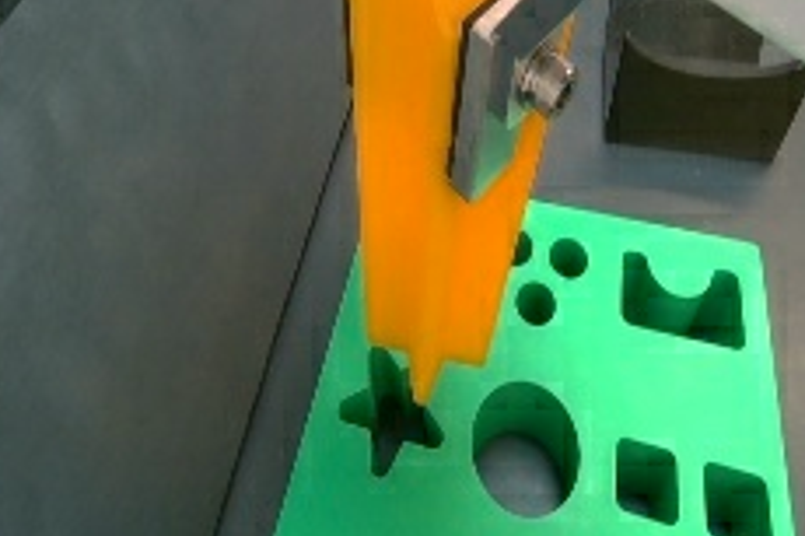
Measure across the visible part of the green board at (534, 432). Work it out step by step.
True size ≈ 23.3 cm
Endpoints: (306, 432), (778, 432)
Apparent size = 778 - 306 = 472 px
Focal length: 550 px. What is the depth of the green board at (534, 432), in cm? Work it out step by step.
Depth = focal length · true size / apparent size = 550 · 23.3 / 472 = 27.2 cm
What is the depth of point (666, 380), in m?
0.281
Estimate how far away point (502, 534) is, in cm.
25.5
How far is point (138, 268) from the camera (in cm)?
31.9
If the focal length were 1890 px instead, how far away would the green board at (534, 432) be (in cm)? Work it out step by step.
Depth = focal length · true size / apparent size = 1890 · 23.3 / 472 = 93.3 cm
